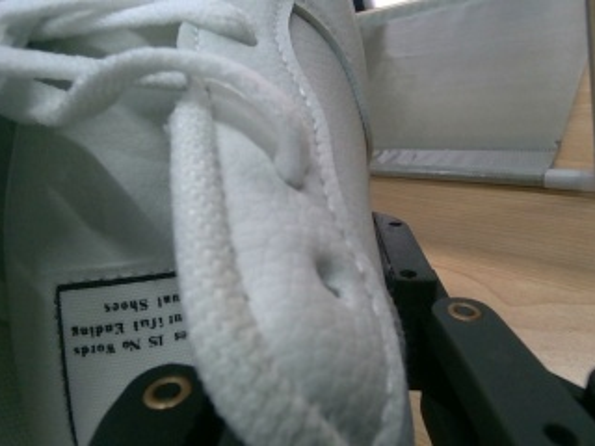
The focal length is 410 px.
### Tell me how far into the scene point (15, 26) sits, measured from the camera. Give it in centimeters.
8.3 centimeters

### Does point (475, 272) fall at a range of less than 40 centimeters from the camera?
Yes

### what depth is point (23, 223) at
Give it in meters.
0.096 meters

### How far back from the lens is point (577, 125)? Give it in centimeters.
24.1 centimeters

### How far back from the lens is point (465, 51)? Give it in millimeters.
350 millimeters

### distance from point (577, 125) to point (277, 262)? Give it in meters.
0.262 meters

